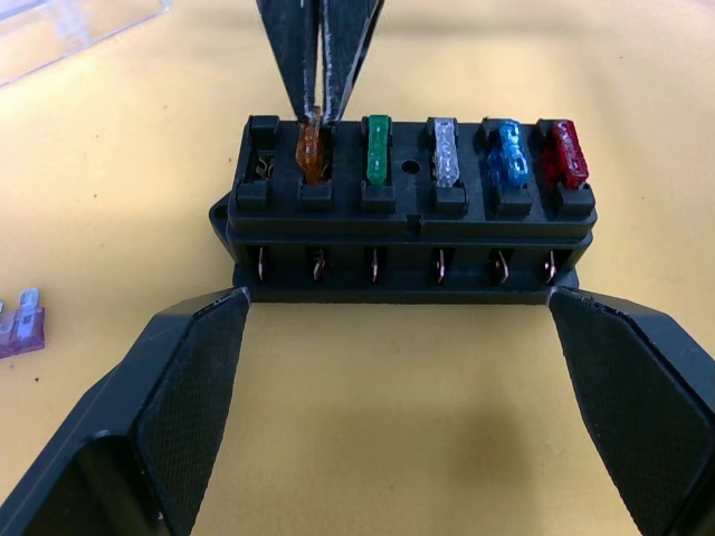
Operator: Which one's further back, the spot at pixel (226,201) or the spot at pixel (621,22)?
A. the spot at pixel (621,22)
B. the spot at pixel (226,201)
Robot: A.
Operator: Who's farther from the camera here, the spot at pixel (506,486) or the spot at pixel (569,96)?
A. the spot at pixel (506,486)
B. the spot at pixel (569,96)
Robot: B.
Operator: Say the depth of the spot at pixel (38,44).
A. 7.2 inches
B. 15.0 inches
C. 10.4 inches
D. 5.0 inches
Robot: A.
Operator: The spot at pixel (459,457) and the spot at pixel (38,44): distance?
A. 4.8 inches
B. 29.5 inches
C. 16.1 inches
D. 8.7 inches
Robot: D.
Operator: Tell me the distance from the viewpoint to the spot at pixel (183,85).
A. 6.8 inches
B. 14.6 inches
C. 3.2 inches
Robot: A.
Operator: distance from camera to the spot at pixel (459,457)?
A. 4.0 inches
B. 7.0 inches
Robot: A.
